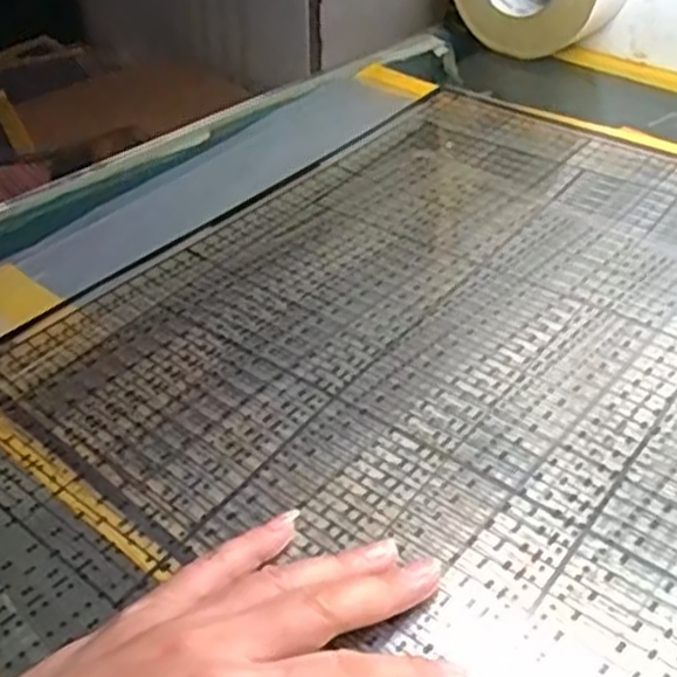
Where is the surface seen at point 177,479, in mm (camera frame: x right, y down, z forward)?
(-69, 61, 349)

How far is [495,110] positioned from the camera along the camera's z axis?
63.2 centimetres

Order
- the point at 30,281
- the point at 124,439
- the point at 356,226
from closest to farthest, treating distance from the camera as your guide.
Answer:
the point at 124,439 → the point at 30,281 → the point at 356,226

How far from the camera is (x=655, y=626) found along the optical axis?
0.297 metres

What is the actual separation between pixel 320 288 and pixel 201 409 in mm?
109

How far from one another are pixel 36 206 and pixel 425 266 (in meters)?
0.263

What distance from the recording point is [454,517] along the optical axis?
332 millimetres

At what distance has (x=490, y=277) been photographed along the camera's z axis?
460 mm

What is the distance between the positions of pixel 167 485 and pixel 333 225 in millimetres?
221

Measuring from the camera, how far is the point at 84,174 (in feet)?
1.838

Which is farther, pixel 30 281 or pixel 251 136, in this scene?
pixel 251 136

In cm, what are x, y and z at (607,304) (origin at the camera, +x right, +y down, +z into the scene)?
(14.0, -1.8, 43.9)

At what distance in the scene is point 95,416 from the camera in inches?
14.90

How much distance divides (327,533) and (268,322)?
0.447ft

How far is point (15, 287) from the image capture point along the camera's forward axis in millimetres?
455

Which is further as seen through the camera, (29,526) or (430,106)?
(430,106)

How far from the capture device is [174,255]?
1.576ft

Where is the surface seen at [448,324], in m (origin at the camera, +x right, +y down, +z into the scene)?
(0.056, -0.007, 0.427)

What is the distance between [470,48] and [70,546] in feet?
2.012

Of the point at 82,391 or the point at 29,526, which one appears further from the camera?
the point at 82,391

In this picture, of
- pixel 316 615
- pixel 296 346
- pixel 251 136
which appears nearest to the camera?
pixel 316 615

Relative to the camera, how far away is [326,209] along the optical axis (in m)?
0.523

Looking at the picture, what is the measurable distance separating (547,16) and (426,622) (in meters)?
0.548
